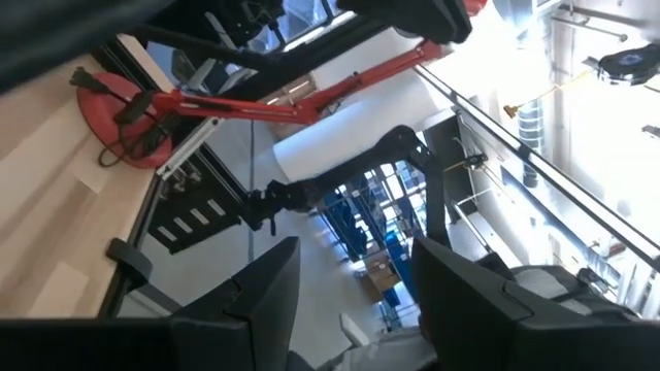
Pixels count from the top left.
The distance between the lens and the surface at <23, 177> is 31.3 centimeters.
The distance between the lens and the surface at <154, 346> is 3.5 centimeters.
The distance between the lens and the surface at <118, 303> is 34.5 centimeters.
The distance between the lens and the surface at <615, 141> is 254.0 centimeters.
The distance between the lens and the surface at <78, 89> is 43.2 centimeters.
The distance between the lens and the surface at <362, 291> is 538.1 centimeters.
Measured in 3D, the distance from the surface at <23, 177> to the surface at <421, 61> is 53.2 centimeters.
